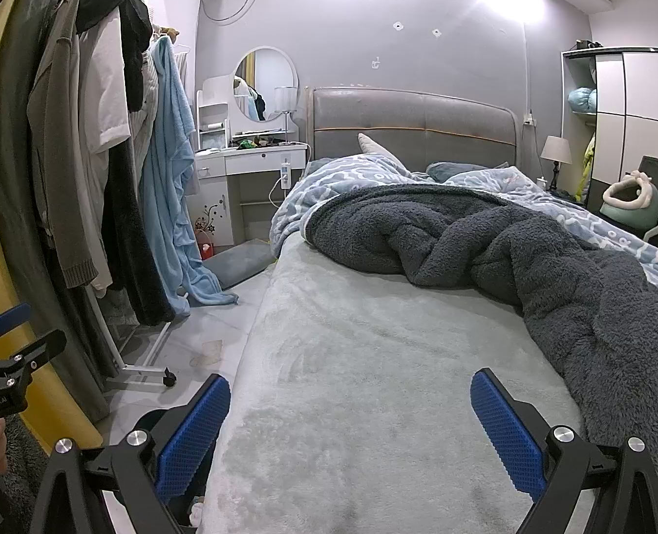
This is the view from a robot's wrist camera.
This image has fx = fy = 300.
Tell me the distance between the camera and the surface at (x=302, y=195).
A) 498 millimeters
B) 975 millimeters
B
Next, the distance between the surface at (x=284, y=335) and the surface at (x=302, y=195).
A) 643 millimeters
B) 910 millimeters
C) 1286 millimeters
A
is the camera less than 200 millimeters away from the surface at (x=284, y=335)
A) Yes
B) No
B
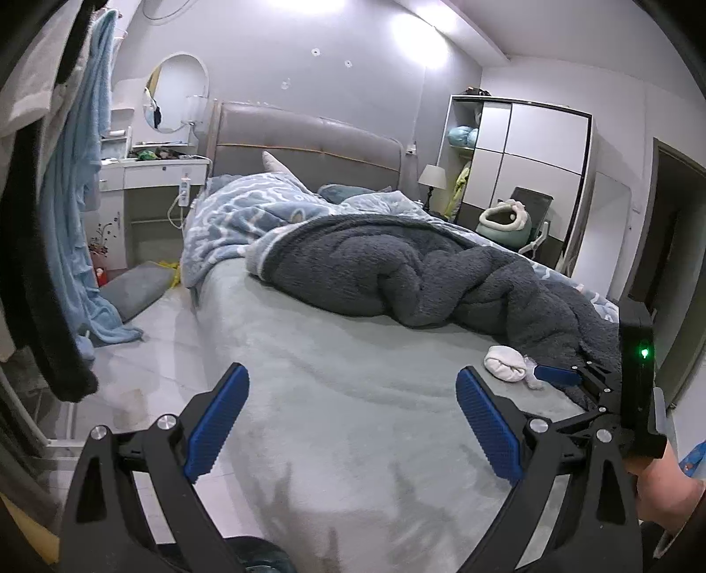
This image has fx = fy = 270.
Tell me the distance between the camera and the surface at (x=523, y=164).
A) 6119 millimeters
B) 3296 millimeters
C) 1775 millimeters
C
Next, the distance between the surface at (x=362, y=167) and the surface at (x=144, y=241).
A) 1620 millimeters
B) 654 millimeters
C) 1029 millimeters
D) 2551 millimeters
A
is the camera less than 1100 millimeters away from the surface at (x=370, y=170)
A) No
B) Yes
A
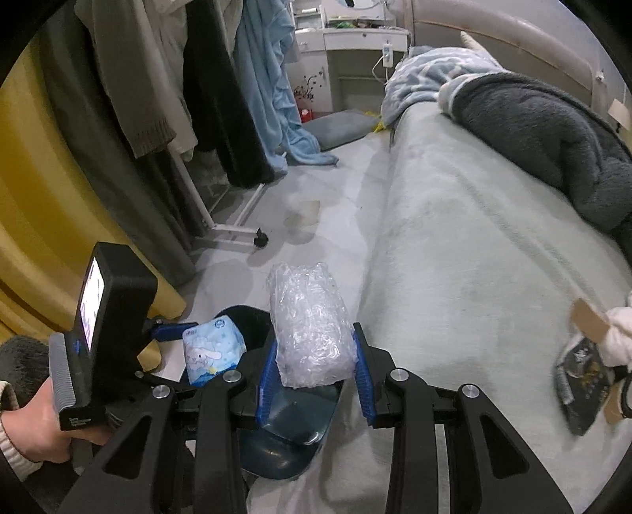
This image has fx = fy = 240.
Tell me the distance between the camera and the surface at (x=236, y=236).
A) 1813 millimeters
B) 868 millimeters
B
Next, the distance between the surface at (x=122, y=205) and the surface at (x=124, y=227).
A) 62 millimeters
B) 107 millimeters
A
is the camera less than 150 millimeters away from the surface at (x=427, y=162)
A) No
B) Yes
A
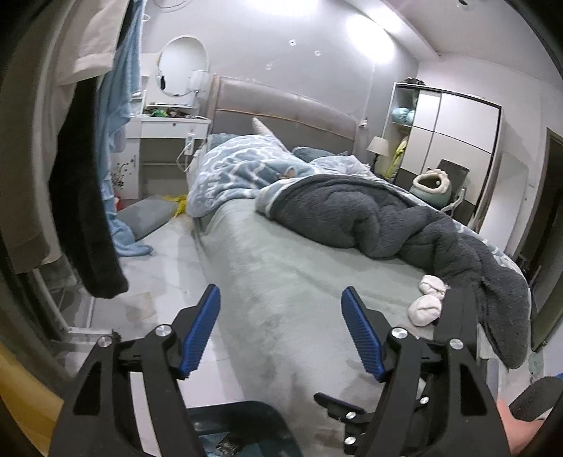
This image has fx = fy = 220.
Tell me the distance between the camera and the surface at (x=386, y=87).
A) 2063 millimeters
B) 2980 millimeters
A
Next, the distance between the surface at (x=431, y=282) and the surface at (x=198, y=204).
A) 2222 millimeters
B) 827 millimeters
C) 1356 millimeters
D) 504 millimeters
B
is the camera less than 1000 millimeters away from the surface at (x=283, y=101)
A) Yes
B) No
B
